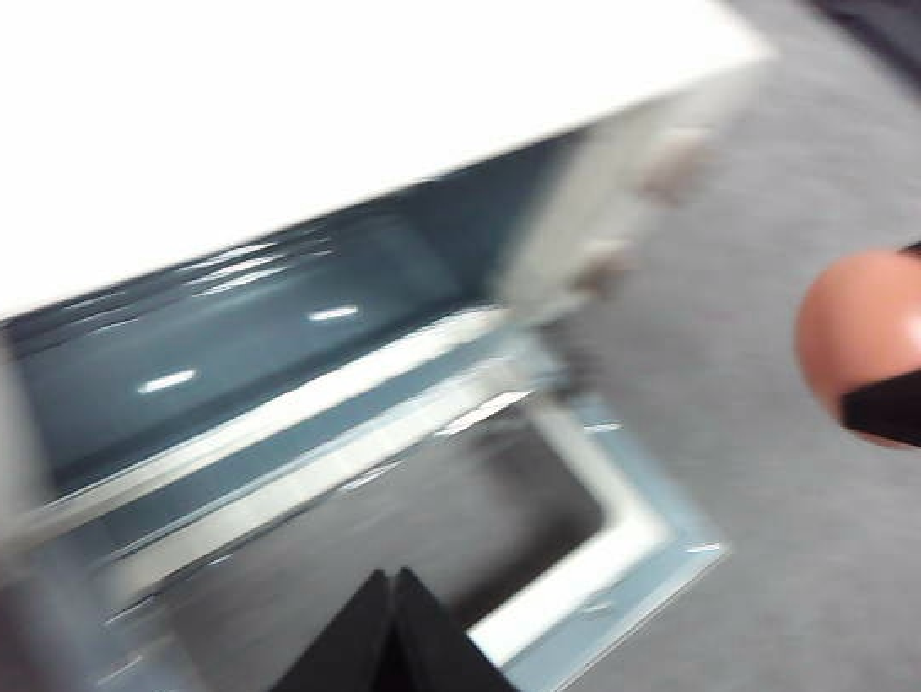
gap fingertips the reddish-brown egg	162 mm.
